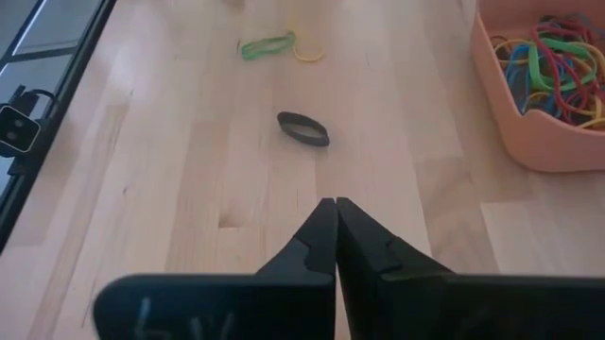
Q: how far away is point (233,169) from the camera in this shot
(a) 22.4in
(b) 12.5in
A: (b)
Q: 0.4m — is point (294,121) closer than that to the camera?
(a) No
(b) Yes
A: (b)
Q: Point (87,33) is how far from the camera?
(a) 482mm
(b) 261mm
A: (a)
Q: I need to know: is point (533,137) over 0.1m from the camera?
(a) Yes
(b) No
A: (a)
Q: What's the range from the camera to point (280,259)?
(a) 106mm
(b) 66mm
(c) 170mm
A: (b)
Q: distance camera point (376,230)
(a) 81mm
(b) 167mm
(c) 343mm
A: (a)
